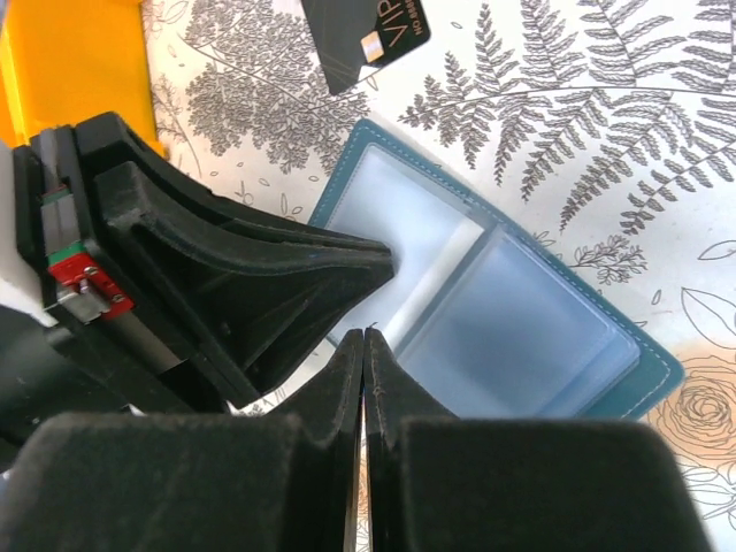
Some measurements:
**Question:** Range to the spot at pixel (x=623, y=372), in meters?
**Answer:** Approximately 0.161 meters

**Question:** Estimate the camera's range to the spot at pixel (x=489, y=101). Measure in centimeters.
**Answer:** Approximately 17.8 centimeters

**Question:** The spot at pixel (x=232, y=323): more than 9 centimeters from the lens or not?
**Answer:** Yep

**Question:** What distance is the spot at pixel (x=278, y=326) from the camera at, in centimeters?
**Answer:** Approximately 16.7 centimeters

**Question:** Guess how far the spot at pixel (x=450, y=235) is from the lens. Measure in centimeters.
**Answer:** Approximately 19.5 centimeters

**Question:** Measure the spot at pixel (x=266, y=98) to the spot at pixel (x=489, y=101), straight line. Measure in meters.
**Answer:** Approximately 0.116 meters

